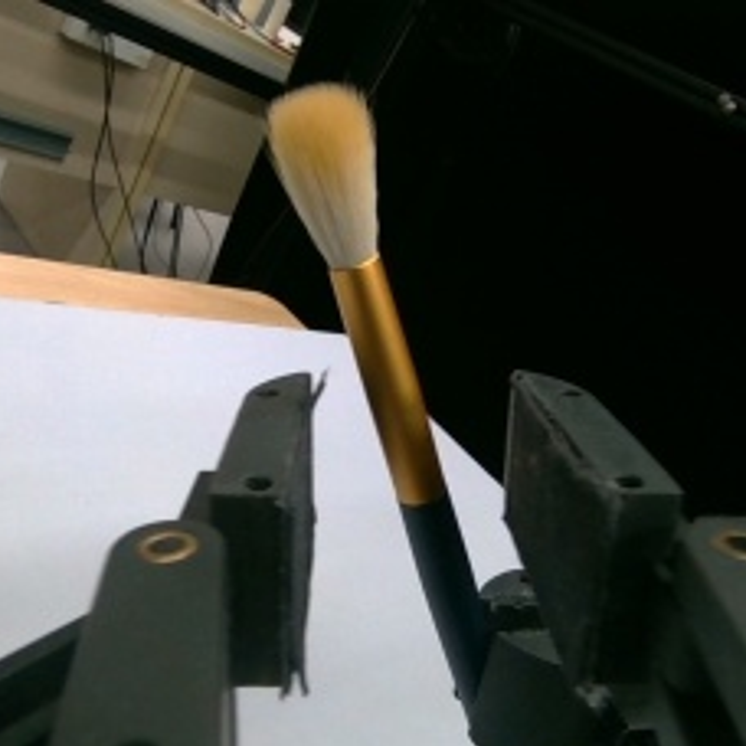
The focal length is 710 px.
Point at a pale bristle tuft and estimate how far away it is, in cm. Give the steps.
Position in the image: (319, 116)
Endpoints: (284, 177), (375, 173)
Size in pixels = √((375 − 284)² + (177 − 173)²) = 91 px
Real size ≈ 1.1 cm
Distance = focal length × real size ÷ size in pixels = 710 × 1.1 ÷ 91 = 8.6 cm
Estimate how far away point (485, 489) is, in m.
0.521
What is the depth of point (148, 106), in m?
1.508
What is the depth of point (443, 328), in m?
1.386
